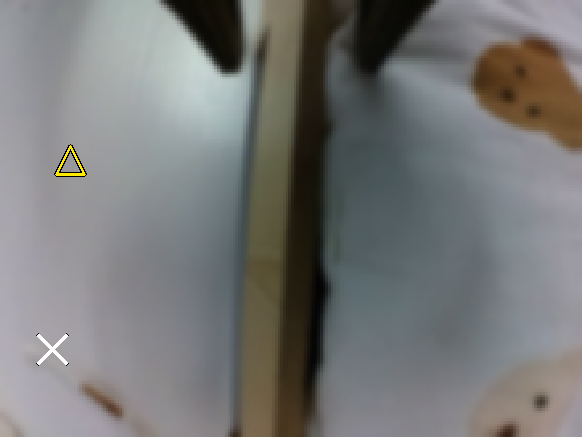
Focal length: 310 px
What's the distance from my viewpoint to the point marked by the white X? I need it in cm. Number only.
15.1
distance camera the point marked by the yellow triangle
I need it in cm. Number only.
16.1
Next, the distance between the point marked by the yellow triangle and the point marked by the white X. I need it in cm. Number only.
12.6
